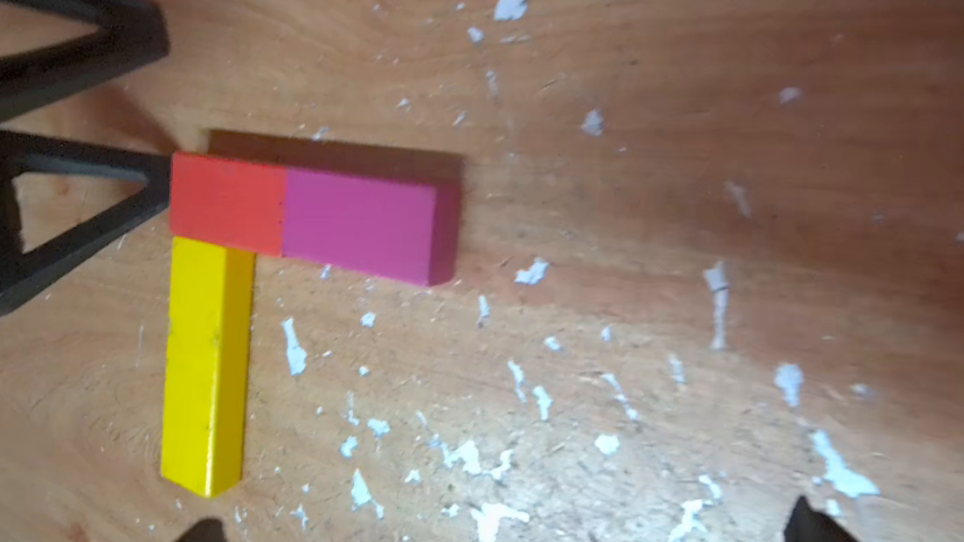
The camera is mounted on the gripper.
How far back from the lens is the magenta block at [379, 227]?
18.4 cm.
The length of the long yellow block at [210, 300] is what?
9.0 cm.
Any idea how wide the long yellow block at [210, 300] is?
3.2 cm.
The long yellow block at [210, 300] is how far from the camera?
22.2 cm.
